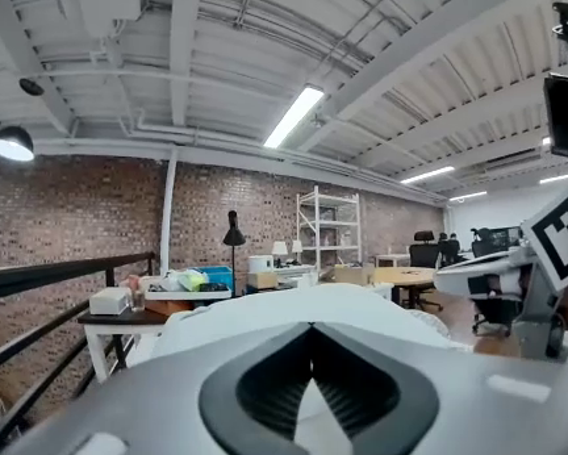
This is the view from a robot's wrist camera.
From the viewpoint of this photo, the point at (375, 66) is 159 centimeters away.
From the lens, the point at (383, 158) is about 346 centimeters away.
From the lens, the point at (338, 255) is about 393 centimeters away.
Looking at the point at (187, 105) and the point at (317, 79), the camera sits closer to the point at (317, 79).
